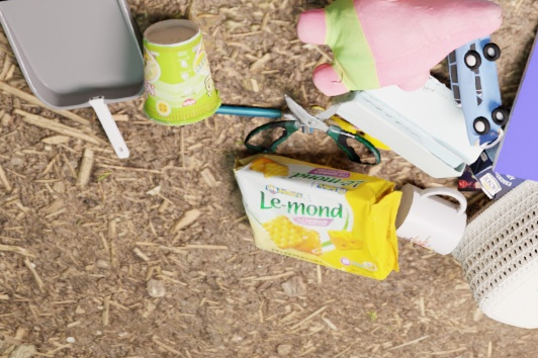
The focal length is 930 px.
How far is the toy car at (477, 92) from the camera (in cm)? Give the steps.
Opposite edges: (472, 41), (486, 148)
Real size across the view ≈ 13.5 cm
Size in pixels = √((486 - 472)² + (148 - 41)²) = 108 px
Distance from the camera = focal length · real size / size in pixels = 930 · 13.5 / 108 = 116.2 cm
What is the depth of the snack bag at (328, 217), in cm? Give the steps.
Opposite edges: (239, 191), (397, 227)
Real size across the view ≈ 22.4 cm
Size in pixels = √((397 - 239)² + (227 - 191)²) = 162 px
Distance from the camera = focal length · real size / size in pixels = 930 · 22.4 / 162 = 128.6 cm
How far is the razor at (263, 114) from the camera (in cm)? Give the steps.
Opposite edges: (218, 106), (301, 126)
Real size across the view ≈ 11.4 cm
Size in pixels = √((301 - 218)² + (126 - 106)²) = 85 px
Distance from the camera = focal length · real size / size in pixels = 930 · 11.4 / 85 = 124.7 cm
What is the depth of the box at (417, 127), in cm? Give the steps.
Opposite edges: (350, 92), (461, 175)
Real size across the view ≈ 18.1 cm
Size in pixels = √((461 - 350)² + (175 - 92)²) = 139 px
Distance from the camera = focal length · real size / size in pixels = 930 · 18.1 / 139 = 121.1 cm
